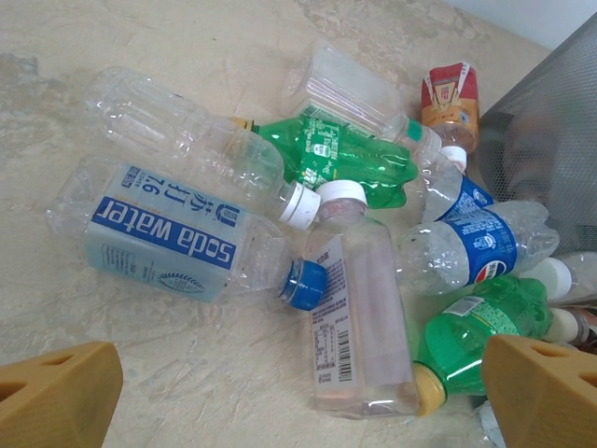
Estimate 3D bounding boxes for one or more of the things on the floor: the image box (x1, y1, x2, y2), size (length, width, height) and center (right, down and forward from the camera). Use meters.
1. soda water bottle: [47, 158, 326, 310], [0.156, 0.052, 0.057], [-0.061, 0.020, 0.225] m

